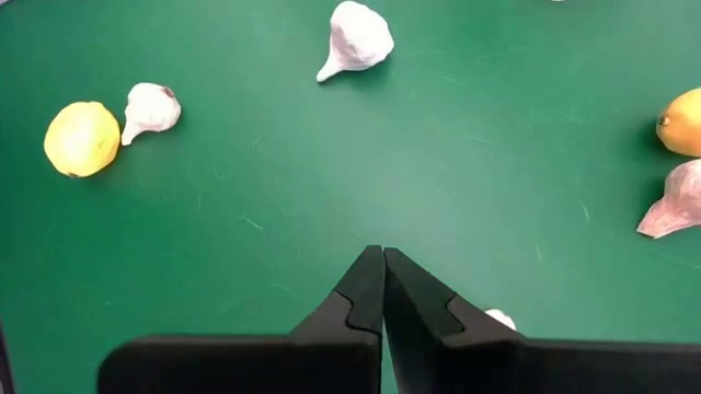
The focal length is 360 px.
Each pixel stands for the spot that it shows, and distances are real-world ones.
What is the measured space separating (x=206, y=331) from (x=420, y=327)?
268 mm

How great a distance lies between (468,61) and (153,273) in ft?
1.08

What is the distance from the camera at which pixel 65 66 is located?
0.37 metres

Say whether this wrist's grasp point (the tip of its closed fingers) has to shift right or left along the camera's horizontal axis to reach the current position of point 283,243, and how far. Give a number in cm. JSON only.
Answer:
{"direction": "left", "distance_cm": 6.8}

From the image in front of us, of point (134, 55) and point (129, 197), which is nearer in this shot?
point (129, 197)

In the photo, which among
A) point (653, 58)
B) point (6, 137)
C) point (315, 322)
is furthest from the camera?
point (6, 137)

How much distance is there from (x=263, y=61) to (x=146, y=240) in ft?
0.64

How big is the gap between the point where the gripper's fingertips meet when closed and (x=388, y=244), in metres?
0.18

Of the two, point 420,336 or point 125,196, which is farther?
point 125,196

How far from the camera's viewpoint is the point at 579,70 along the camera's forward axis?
30.1cm

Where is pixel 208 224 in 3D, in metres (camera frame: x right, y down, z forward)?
(-0.124, 0.021, 0.308)

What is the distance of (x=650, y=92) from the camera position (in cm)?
28.9

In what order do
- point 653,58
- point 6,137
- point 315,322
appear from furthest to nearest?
point 6,137 > point 653,58 > point 315,322

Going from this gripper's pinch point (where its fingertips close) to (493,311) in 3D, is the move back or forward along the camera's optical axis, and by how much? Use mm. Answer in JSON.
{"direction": "forward", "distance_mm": 153}

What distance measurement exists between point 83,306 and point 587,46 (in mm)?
489

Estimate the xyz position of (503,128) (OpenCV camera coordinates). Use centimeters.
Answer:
(12.6, -6.0, 29.7)

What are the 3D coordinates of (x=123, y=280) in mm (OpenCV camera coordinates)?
(-198, 70, 305)

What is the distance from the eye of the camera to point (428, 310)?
0.221ft

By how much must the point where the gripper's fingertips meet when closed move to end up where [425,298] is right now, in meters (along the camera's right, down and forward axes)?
(0.004, 0.001, -0.037)

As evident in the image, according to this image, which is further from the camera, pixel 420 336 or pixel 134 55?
pixel 134 55

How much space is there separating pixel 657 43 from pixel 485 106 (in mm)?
153

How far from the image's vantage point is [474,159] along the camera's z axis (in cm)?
29.4

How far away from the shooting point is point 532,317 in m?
0.26

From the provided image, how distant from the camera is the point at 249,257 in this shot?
0.975ft

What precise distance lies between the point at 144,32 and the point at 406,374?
16.68 inches

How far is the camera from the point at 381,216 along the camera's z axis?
0.29 meters

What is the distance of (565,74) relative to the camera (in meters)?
0.30
